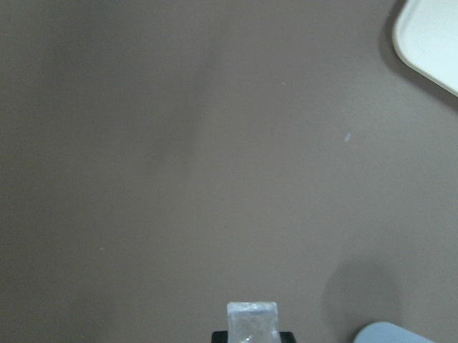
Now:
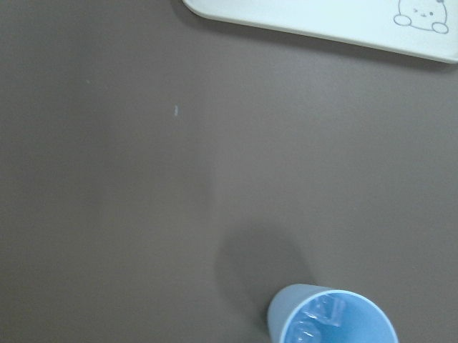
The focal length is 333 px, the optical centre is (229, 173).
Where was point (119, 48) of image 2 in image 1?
[320, 61]
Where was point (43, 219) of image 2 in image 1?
[205, 188]
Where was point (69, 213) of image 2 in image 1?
[229, 192]
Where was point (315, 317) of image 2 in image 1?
out of view
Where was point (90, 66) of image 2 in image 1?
[290, 68]
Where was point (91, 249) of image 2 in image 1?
[235, 230]
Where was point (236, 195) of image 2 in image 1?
[367, 231]
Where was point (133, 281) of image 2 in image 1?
[259, 270]
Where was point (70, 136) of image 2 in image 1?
[252, 125]
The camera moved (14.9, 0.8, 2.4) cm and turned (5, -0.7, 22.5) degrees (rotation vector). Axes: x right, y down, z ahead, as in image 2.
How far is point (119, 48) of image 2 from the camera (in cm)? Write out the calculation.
Same point in image 1: (320, 61)
Lens distortion: small
With the camera's turn undone = (320, 61) rotated by (-5, 0.7, -22.5) degrees = (279, 65)
Shift in x = 279 − 119 = 160 px
Pixels from centre = 279 − 229 = 50 px
Depth = (focal length × move right − pixels from centre × move ahead) / shift = (333 × 14.9 − 50 × 2.4) / 160 = (4961.7 − 120) / 160 = 4841.7 / 160 = 30.3 cm
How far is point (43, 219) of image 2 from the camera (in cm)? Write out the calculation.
Same point in image 1: (205, 188)
Lens distortion: small
With the camera's turn undone = (205, 188) rotated by (-5, 0.7, -22.5) degrees = (222, 224)
Shift in x = 222 − 43 = 179 px
Pixels from centre = 222 − 229 = -7 px
Depth = (focal length × move right − pixels from centre × move ahead) / shift = (333 × 14.9 − (-7) × 2.4) / 179 = (4961.7 − (-16.8)) / 179 = 4978.5 / 179 = 27.8 cm
